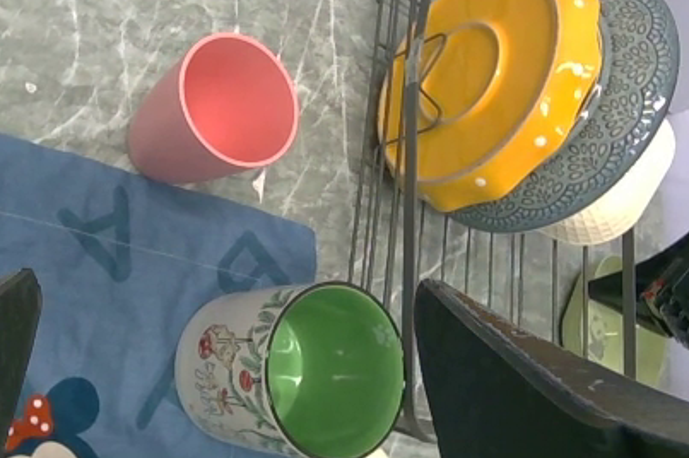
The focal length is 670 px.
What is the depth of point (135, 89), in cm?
46.1
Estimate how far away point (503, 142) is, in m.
0.432
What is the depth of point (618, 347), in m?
0.730
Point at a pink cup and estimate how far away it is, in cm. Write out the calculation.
Pixel: (221, 113)
Edges: (130, 126), (293, 87)
Apparent size = sqrt((293 - 130)^2 + (126 - 87)^2) = 168 px
Physical size: about 10.6 cm
Depth = focal length * physical size / apparent size = 670 * 10.6 / 168 = 42.3 cm
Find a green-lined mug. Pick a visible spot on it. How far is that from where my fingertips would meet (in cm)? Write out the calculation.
Where the fingertips would meet: at (223, 290), depth: about 14.9 cm
Green-lined mug: at (289, 369), depth: about 46.4 cm
Forward = object depth - fingertip depth = 46.4 - 14.9 = 31.5 cm
Right of the fingertips: about 3.3 cm
Down from the fingertips: about 9.2 cm
Total distance = sqrt(forward^2 + right^2 + down^2) = sqrt(31.5^2 + 3.3^2 + 9.2^2) = 33.0 cm
